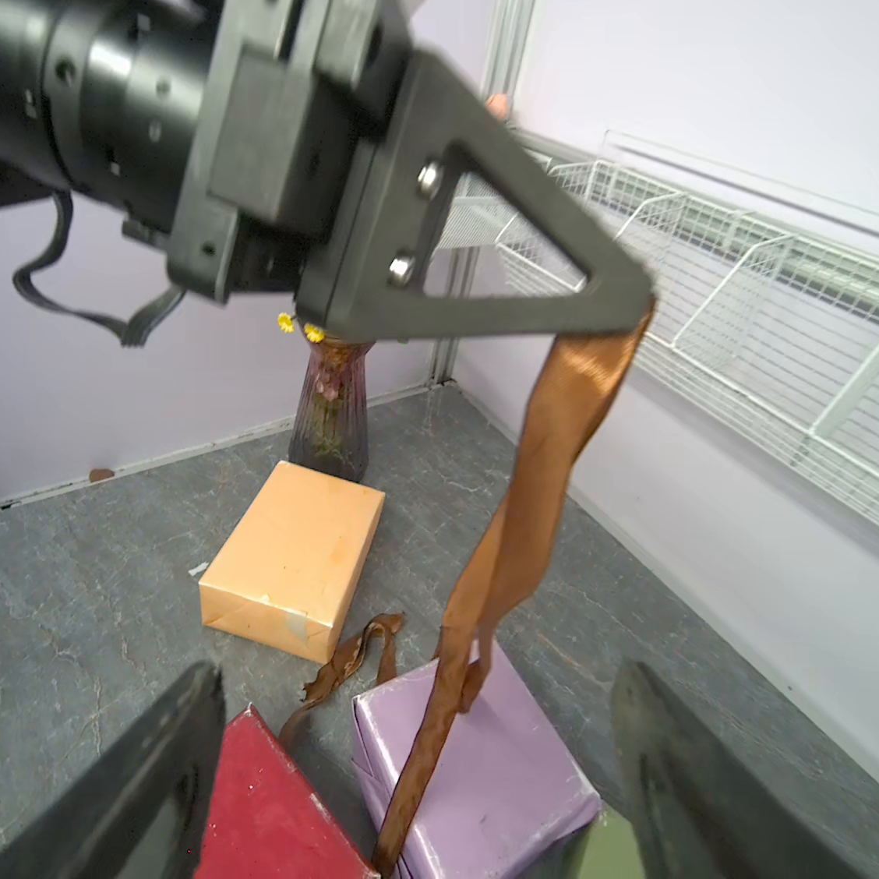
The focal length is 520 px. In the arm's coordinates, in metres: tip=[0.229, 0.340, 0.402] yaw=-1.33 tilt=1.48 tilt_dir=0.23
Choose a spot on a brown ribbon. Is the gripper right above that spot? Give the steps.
Brown ribbon: pixel (589, 364)
Where the gripper would land: below the picture
Gap right in the picture ≈ 0.034 m
Gap up in the picture ≈ 0.054 m
Picture right, in the arm's axes = (cos(yaw), sin(yaw)) = (cos(-1.33), sin(-1.33)) = (0.238, -0.971)
Picture up, in the arm's axes = (-sin(yaw), cos(yaw)) = (0.971, 0.238)
Move = gap right · picture right + gap up · picture up = 0.034 · (0.238, -0.971) + 0.054 · (0.971, 0.238) = (0.061, -0.020) m
Goal = tip + move = (0.229, 0.340) + (0.061, -0.020) = (0.290, 0.320) m
Distance to move = √(0.061² + (-0.020)²) = 0.064 m
Lined up (within 0.02 m)? 0.064 ≥ 0.02, so no
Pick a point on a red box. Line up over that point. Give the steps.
Red box: pixel (277, 834)
Where the gripper would land: below the picture
Gap right in the picture ≈ -0.041 m
Gap up in the picture ≈ 0.090 m
Picture right, in the arm's axes = (cos(yaw), sin(yaw)) = (cos(-1.33), sin(-1.33)) = (0.238, -0.971)
Picture up, in the arm's axes = (-sin(yaw), cos(yaw)) = (0.971, 0.238)
Move = gap right · picture right + gap up · picture up = -0.041 · (0.238, -0.971) + 0.090 · (0.971, 0.238) = (0.078, 0.061) m
Goal = tip + move = (0.229, 0.340) + (0.078, 0.061) = (0.307, 0.401) m
Distance to move = √(0.078² + 0.061²) = 0.099 m
Lined up already (within 0.02 m)? 0.099 ≥ 0.02, so no
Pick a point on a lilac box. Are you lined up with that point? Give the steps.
Lilac box: pixel (511, 796)
Where the gripper would land: below the picture
Gap right in the picture ≈ 0.115 m
Gap up in the picture ≈ 0.120 m
Picture right, in the arm's axes = (cos(yaw), sin(yaw)) = (cos(-1.33), sin(-1.33)) = (0.238, -0.971)
Picture up, in the arm's axes = (-sin(yaw), cos(yaw)) = (0.971, 0.238)
Move = gap right · picture right + gap up · picture up = 0.115 · (0.238, -0.971) + 0.120 · (0.971, 0.238) = (0.144, -0.083) m
Goal = tip + move = (0.229, 0.340) + (0.144, -0.083) = (0.373, 0.257) m
Distance to move = √(0.144² + (-0.083)²) = 0.166 m
Lined up (within 0.02 m)? 0.166 ≥ 0.02, so no
